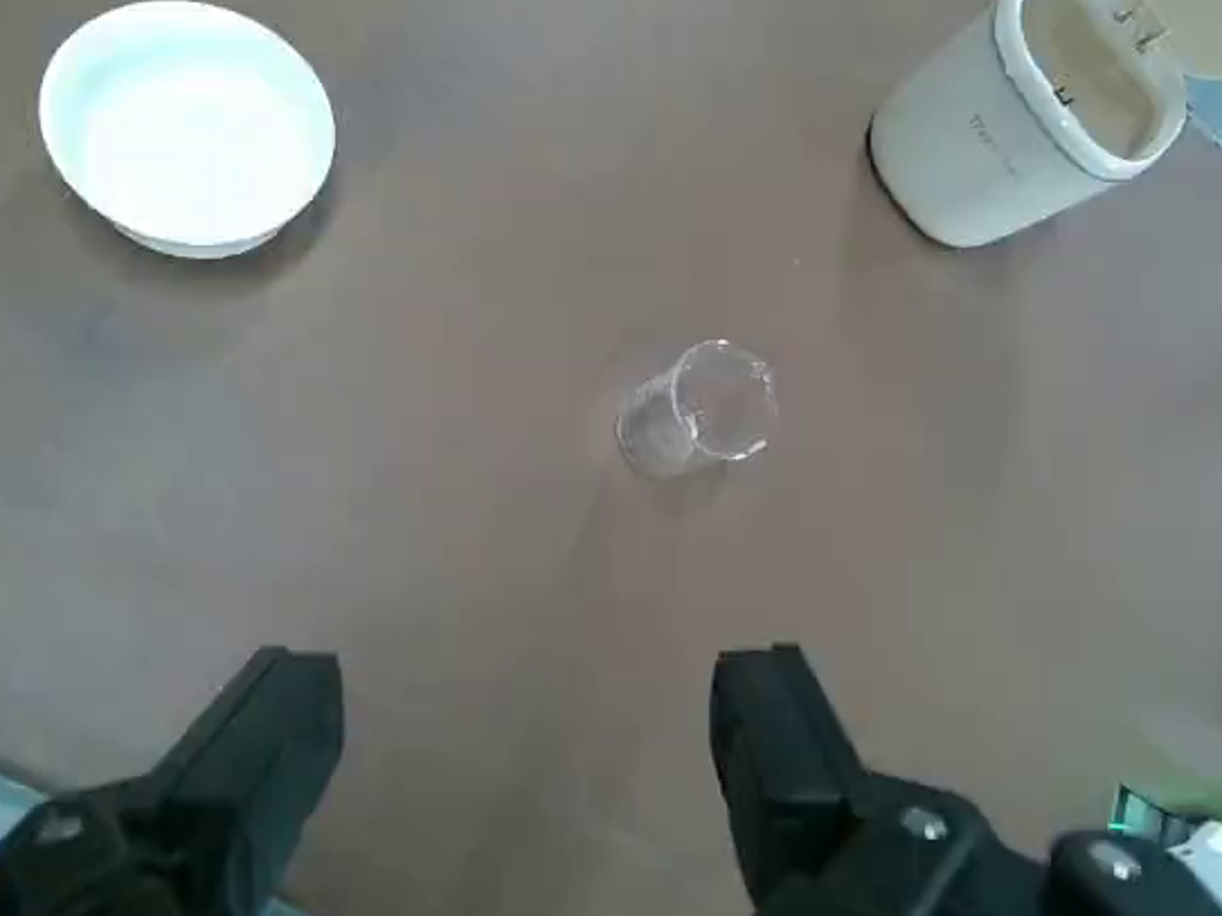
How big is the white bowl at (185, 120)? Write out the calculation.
Real span ≈ 11.8 cm
Edges: (87, 23), (286, 222)
Span in the image = √((286 − 87)² + (222 − 23)²) = 281 px
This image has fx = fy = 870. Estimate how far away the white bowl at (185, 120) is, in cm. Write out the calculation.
Depth = focal length × real span / span in the image = 870 × 11.8 / 281 = 36.5 cm
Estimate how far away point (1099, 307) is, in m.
0.644
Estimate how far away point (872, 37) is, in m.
0.640
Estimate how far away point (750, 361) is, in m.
0.507
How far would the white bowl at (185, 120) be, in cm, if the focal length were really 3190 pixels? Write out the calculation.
Depth = focal length × real span / span in the image = 3190 × 11.8 / 281 = 134.0 cm
